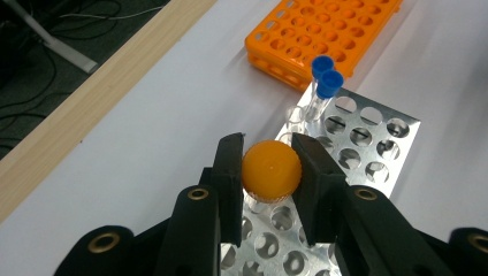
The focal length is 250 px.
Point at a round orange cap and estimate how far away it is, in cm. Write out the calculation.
Pixel: (271, 170)
Endpoints: (271, 140), (271, 200)
Apparent span = 200 - 140 = 60 px
Actual span ≈ 2.2 cm
Depth = focal length * actual span / apparent span = 250 * 2.2 / 60 = 9.2 cm
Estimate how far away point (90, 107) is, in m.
0.369
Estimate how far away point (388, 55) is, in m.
0.333
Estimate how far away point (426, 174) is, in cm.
26.7
